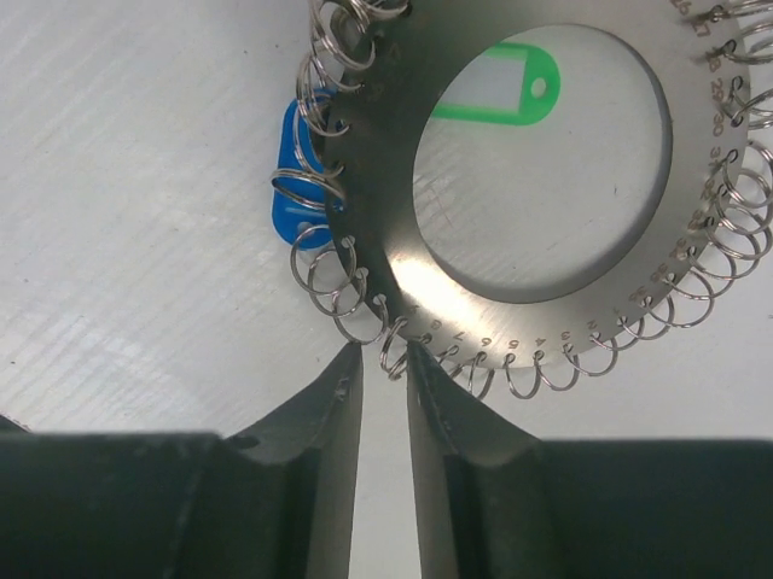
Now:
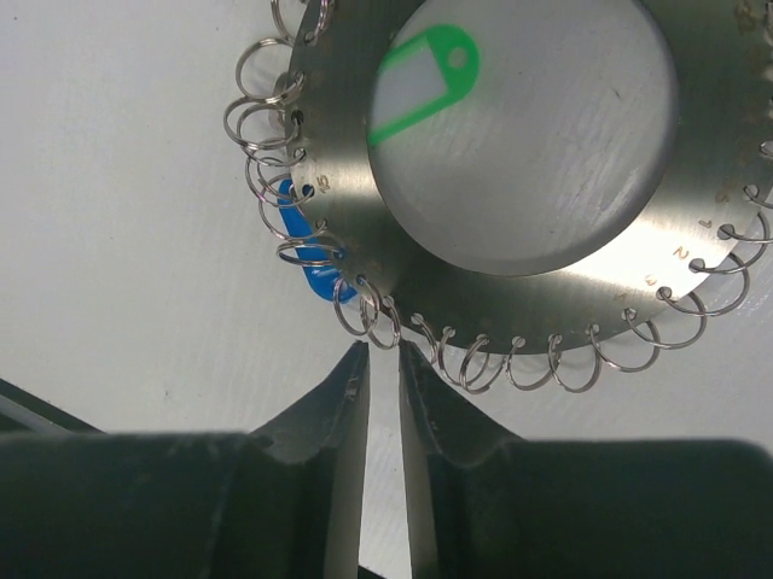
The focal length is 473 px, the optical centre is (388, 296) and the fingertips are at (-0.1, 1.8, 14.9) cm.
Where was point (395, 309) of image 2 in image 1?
[365, 283]
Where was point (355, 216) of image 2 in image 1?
[375, 180]
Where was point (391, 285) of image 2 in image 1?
[375, 260]
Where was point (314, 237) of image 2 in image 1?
[329, 178]
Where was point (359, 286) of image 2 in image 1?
[343, 247]
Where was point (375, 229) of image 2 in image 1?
[387, 202]
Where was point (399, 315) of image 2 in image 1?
[366, 290]
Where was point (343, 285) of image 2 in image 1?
[310, 232]
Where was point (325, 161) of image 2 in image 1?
[378, 108]
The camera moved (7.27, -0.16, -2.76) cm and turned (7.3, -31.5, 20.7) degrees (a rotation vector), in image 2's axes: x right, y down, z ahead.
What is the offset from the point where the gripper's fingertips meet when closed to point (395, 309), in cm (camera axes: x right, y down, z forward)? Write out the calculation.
In image 1: (365, 283)
Lens distortion: small
Corrected for the turn = (365, 283) rotated by (-7.3, 31.5, -20.7) degrees = (650, 304)
Disparity in x = 650 - 395 = 255 px
Pixels from centre = 650 - 388 = 262 px
Depth = (focal length * move right - pixels from centre * move ahead) / disparity = (473 * 7.27 - 262 * (-2.76)) / 255 = (3438.71 - (-723.12)) / 255 = 4161.83 / 255 = 16.3 cm
Right of the camera = (x - centre x) * depth / focal length = (395 - 388) * 16.3 / 473 = 0.2 cm
Down from the camera = (y - centre y) * depth / focal length = (309 - 296) * 16.3 / 473 = 0.4 cm
From the fingertips = (right, down, depth) - fingertips = (0.2, 0.4, 16.3) - (-0.1, 1.8, 14.9) = (0.3, -1.4, 1.4) cm
Between the fingers? no
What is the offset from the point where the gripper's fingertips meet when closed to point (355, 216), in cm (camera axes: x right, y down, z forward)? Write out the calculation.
In image 1: (375, 180)
Lens distortion: small
Corrected for the turn = (375, 180) rotated by (-7.3, 31.5, -20.7) degrees = (614, 195)
Disparity in x = 614 - 355 = 259 px
Pixels from centre = 614 - 388 = 226 px
Depth = (focal length * move right - pixels from centre * move ahead) / disparity = (473 * 7.27 - 226 * (-2.76)) / 259 = (3438.71 - (-623.76)) / 259 = 4062.47 / 259 = 15.7 cm
Right of the camera = (x - centre x) * depth / focal length = (355 - 388) * 15.7 / 473 = -1.1 cm
Down from the camera = (y - centre y) * depth / focal length = (216 - 296) * 15.7 / 473 = -2.7 cm
From the fingertips = (right, down, depth) - fingertips = (-1.1, -2.7, 15.7) - (-0.1, 1.8, 14.9) = (-1.0, -4.5, 0.8) cm
Between the fingers? no
